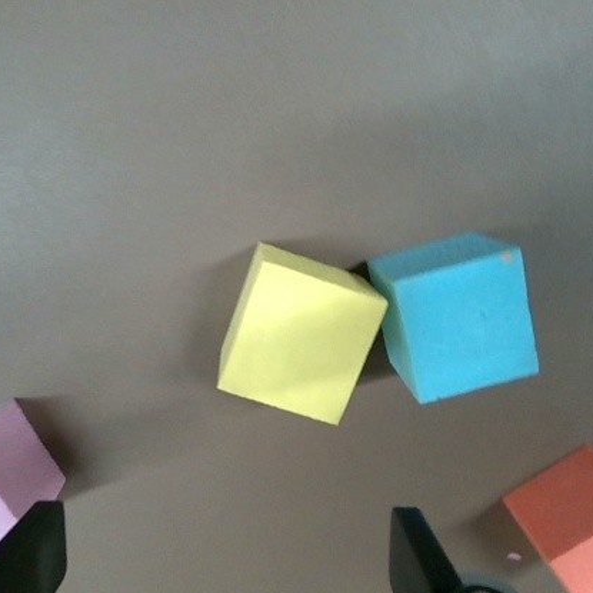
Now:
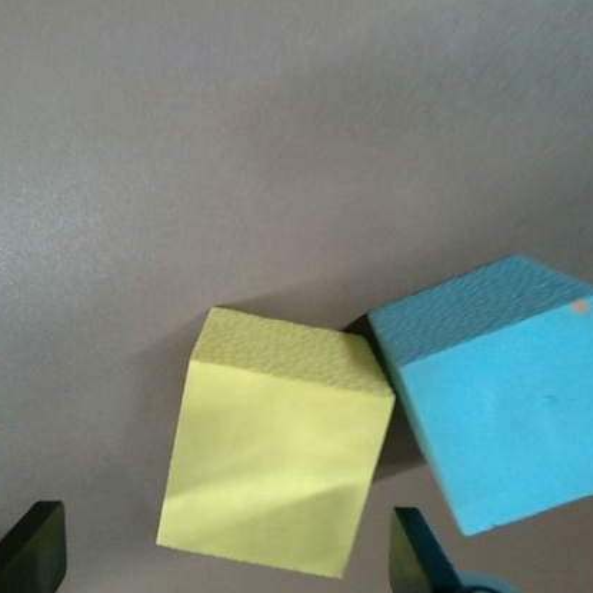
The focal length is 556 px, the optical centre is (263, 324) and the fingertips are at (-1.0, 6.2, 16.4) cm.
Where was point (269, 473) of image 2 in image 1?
[301, 344]
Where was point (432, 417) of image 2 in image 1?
[408, 319]
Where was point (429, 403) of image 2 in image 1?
[408, 308]
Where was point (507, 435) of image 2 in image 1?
[454, 335]
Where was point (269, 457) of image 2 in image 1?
[303, 333]
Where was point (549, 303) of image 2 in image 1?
[488, 253]
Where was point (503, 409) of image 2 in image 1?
[453, 318]
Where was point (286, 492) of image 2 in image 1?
[310, 358]
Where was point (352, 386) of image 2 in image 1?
[361, 291]
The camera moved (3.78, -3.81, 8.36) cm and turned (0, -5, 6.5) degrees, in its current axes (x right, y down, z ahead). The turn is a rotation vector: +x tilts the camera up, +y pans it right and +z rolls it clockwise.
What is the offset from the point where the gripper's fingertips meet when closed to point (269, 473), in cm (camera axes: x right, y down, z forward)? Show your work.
In image 1: (301, 344)
Lens distortion: small
With the camera's turn undone = (301, 344) rotated by (0, 5, -6.5) degrees = (352, 337)
Shift in y = 337 − 473 = -136 px
Pixels from centre = 337 − 324 = 13 px
Depth = (focal length × move down − pixels from centre × move ahead) ÷ shift = (556 × (-3.81) − 13 × 8.36) ÷ (-136) = (-2118.36 − 108.68) ÷ (-136) = -2227.04 ÷ (-136) = 16.4 cm
Right of the camera = (x − centre x) × depth ÷ focal length = (269 − 263) × 16.4 ÷ 556 = 0.2 cm
Down from the camera = (y − centre y) × depth ÷ focal length = (473 − 324) × 16.4 ÷ 556 = 4.4 cm
Offset = (right, down, depth) − fingertips = (0.2, 4.4, 16.4) − (-1.0, 6.2, 16.4) = (1.2, -1.8, 0.0) cm
If I closed now, would that point be between the fingertips? maybe
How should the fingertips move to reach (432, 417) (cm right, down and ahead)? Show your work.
In image 1: (408, 319)
Lens distortion: small
With the camera's turn undone = (408, 319) rotated by (0, 5, -6.5) degrees = (460, 299)
Shift in y = 299 − 417 = -118 px
Pixels from centre = 299 − 324 = -25 px
Depth = (focal length × move down − pixels from centre × move ahead) ÷ shift = (556 × (-3.81) − (-25) × 8.36) ÷ (-118) = (-2118.36 − (-209)) ÷ (-118) = -1909.36 ÷ (-118) = 16.2 cm
Right of the camera = (x − centre x) × depth ÷ focal length = (432 − 263) × 16.2 ÷ 556 = 4.9 cm
Down from the camera = (y − centre y) × depth ÷ focal length = (417 − 324) × 16.2 ÷ 556 = 2.7 cm
Offset = (right, down, depth) − fingertips = (4.9, 2.7, 16.2) − (-1.0, 6.2, 16.4) = (5.9, -3.5, -0.2) cm
If I closed now, would that point be between the fingertips? no
